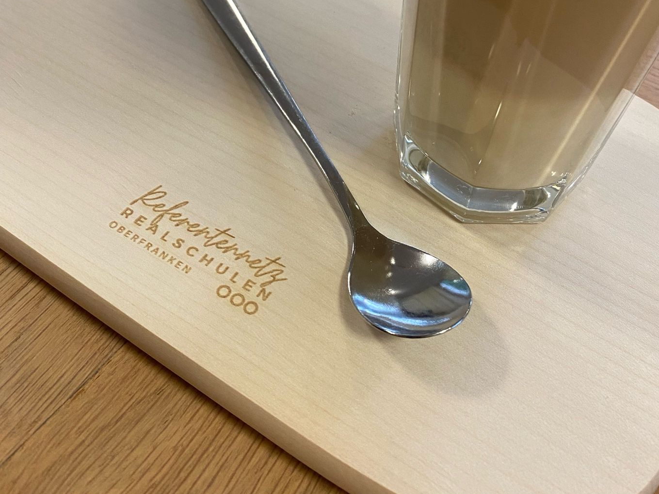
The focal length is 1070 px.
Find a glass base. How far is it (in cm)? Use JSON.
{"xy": [475, 195], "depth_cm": 33.5}
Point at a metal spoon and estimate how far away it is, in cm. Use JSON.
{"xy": [374, 257], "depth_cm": 30.6}
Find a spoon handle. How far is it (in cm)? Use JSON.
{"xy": [257, 61], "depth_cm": 35.9}
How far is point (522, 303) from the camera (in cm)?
30.2
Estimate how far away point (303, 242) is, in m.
0.312
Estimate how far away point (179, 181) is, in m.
0.323
